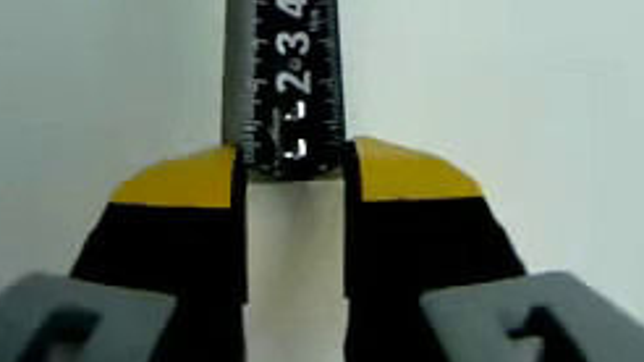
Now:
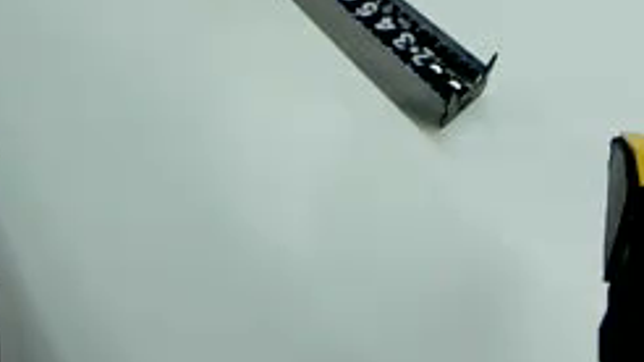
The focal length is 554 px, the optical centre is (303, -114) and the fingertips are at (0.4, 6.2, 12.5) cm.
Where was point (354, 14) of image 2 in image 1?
out of view
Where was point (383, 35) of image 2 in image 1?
[275, 21]
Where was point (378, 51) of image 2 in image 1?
[250, 33]
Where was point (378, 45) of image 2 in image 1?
[254, 29]
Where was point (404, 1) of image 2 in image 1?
out of view
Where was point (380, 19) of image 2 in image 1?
out of view
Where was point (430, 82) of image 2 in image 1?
[268, 124]
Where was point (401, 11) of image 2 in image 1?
[323, 1]
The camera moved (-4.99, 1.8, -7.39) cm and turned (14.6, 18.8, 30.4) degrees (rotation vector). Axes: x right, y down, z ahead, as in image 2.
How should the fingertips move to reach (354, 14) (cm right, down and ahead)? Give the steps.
Match in image 1: out of view, so can't triangulate
Depth by eye ≈ 20.4 cm
Right of the camera = (x − centre x) × depth / focal length = (354 − 303) × 20.4 / 554 = 1.9 cm
Down from the camera = (y − centre y) × depth / focal length = (14 − (-114)) × 20.4 / 554 = 4.7 cm
From the fingertips = (right, down, depth) − fingertips = (1.9, 4.7, 20.4) − (0.4, 6.2, 12.5) = (1.5, -1.5, 7.9) cm
Between the fingers? no
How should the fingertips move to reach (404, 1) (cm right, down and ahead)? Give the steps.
Match in image 1: out of view, so can't triangulate
Depth by eye ≈ 20.5 cm
Right of the camera ≈ 3.9 cm
Down from the camera ≈ 4.4 cm
From the fingertips = (right, down, depth) − fingertips = (3.9, 4.4, 20.5) − (0.4, 6.2, 12.5) = (3.5, -1.8, 8.0) cm
Between the fingers? no
